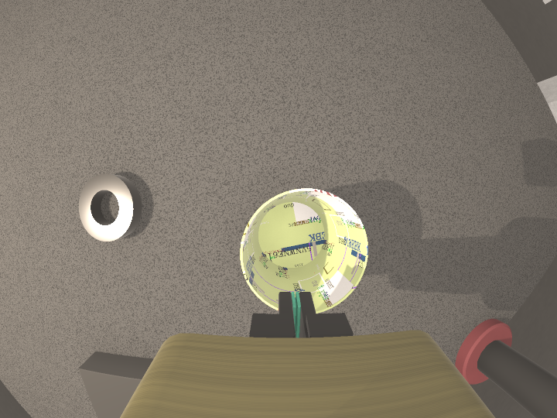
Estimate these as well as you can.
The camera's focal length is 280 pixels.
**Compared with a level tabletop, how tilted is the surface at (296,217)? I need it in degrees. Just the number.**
0

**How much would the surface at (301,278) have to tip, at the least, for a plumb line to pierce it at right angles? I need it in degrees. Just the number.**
81

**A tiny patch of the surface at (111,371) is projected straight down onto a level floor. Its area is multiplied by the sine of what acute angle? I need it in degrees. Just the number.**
2

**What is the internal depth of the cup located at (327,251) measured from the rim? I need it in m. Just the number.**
0.08

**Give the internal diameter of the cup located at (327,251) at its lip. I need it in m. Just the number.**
0.07

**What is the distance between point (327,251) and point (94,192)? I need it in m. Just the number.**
0.21

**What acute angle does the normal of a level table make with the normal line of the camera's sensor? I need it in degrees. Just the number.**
4

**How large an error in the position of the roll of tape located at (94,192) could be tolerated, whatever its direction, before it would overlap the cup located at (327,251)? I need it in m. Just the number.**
0.11

